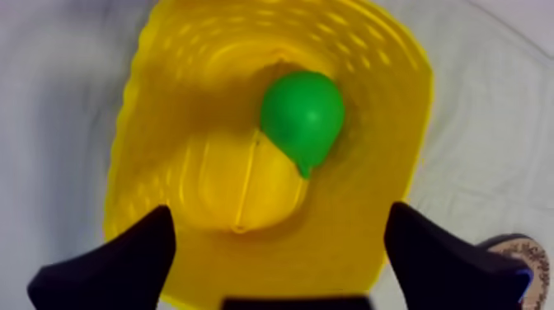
Prompt: How far from the camera would you say the basket floor is in mm? Number only.
Response: 289

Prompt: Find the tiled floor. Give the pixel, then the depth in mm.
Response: tiled floor not visible

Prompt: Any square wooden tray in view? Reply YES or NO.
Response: NO

